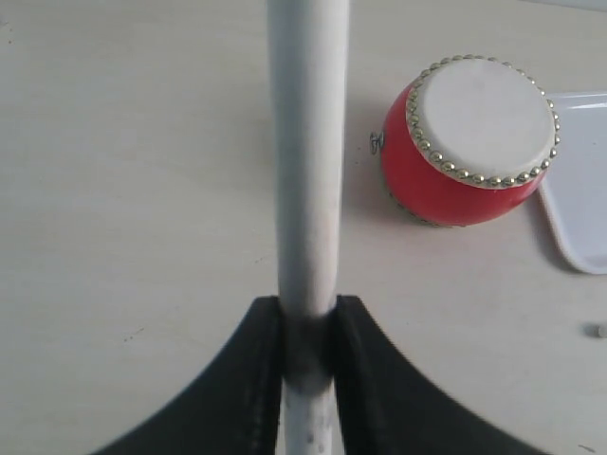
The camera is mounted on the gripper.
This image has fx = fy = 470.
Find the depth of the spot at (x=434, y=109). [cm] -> That's 36.4 cm.
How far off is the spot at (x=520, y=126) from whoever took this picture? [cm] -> The spot at (x=520, y=126) sits about 36.3 cm away.
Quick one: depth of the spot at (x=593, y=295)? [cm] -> Roughly 42.6 cm.
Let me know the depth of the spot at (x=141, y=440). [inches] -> Estimated at 2.4 in.
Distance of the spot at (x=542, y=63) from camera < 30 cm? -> No.
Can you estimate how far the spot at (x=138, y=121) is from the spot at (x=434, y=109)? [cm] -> ~28.3 cm
